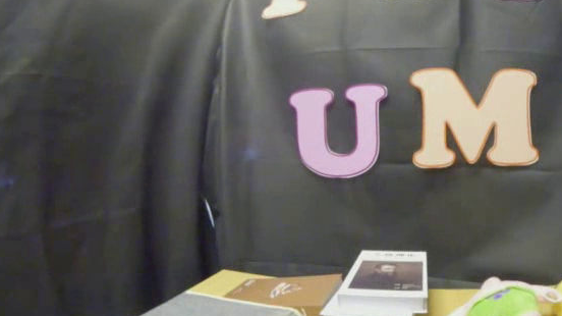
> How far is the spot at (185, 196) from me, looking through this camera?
around 1111 mm
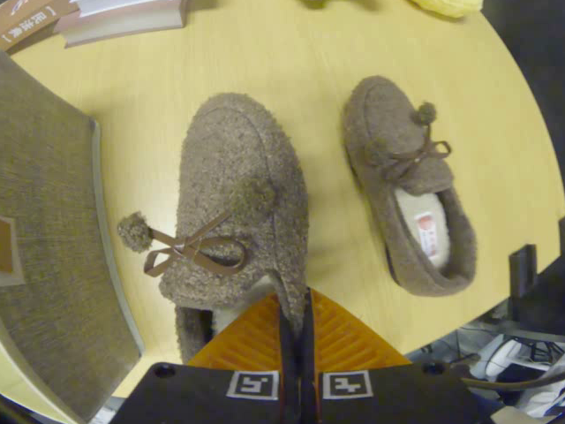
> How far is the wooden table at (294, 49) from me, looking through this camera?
around 284 mm
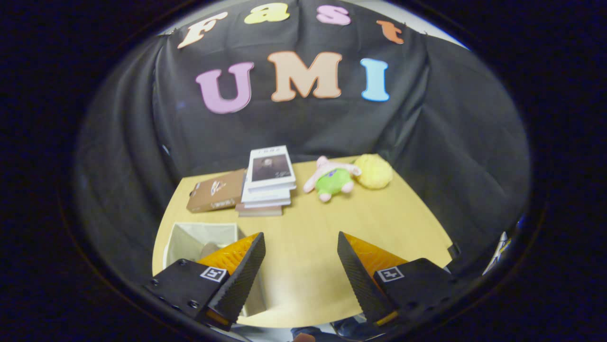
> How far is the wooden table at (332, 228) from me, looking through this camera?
around 482 mm
